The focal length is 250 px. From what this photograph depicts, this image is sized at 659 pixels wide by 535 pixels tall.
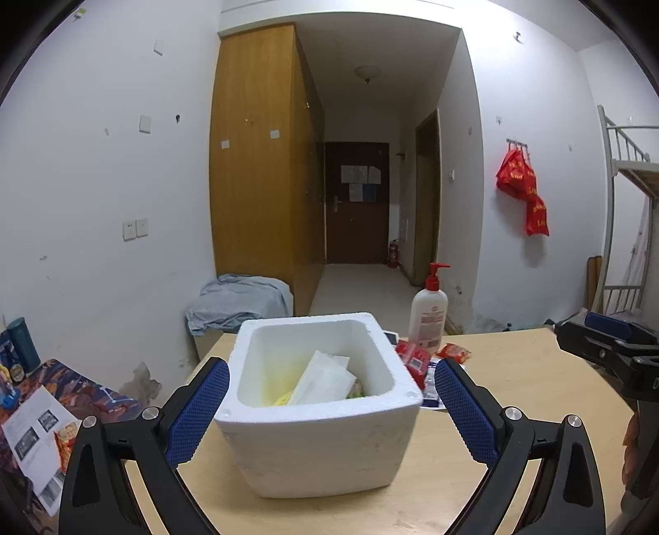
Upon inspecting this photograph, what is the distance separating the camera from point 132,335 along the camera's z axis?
88.3 cm

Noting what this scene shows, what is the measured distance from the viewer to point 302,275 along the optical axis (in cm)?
207.5

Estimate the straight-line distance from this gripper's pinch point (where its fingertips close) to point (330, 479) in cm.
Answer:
18.7

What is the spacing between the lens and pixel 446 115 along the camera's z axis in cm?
170.5

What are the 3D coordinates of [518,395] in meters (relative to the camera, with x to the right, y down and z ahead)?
(0.353, 0.206, 0.348)

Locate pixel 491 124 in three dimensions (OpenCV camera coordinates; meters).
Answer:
(1.084, -1.093, 1.190)

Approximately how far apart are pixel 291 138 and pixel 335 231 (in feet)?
8.832

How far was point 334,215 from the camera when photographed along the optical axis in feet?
13.333

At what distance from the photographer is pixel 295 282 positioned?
1856mm

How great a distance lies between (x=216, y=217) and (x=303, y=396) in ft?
5.465

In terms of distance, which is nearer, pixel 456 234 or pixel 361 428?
pixel 361 428

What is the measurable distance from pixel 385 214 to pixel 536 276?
2834mm

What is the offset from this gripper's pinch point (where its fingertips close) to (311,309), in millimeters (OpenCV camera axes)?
(-200, 204, 2455)

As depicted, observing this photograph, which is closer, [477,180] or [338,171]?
[477,180]

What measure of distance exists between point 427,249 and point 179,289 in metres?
2.699

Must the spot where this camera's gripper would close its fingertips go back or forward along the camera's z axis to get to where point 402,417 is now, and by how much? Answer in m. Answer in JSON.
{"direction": "forward", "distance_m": 0.056}

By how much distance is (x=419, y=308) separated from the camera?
18.86 inches

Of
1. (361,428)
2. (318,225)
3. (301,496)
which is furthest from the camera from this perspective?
(318,225)

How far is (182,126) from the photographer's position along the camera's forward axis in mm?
1098

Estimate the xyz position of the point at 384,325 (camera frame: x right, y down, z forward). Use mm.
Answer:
(484, 354, 2252)

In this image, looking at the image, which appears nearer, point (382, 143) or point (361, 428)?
point (361, 428)

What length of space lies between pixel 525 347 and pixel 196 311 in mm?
1540

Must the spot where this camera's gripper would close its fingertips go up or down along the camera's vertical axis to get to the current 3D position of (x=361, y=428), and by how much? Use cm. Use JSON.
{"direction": "down", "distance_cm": 8.1}

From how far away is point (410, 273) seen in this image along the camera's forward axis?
10.881ft

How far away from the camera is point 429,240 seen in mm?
2842

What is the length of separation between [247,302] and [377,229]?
313.2cm

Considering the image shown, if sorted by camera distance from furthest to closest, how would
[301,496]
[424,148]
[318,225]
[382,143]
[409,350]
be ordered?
[382,143], [318,225], [424,148], [409,350], [301,496]
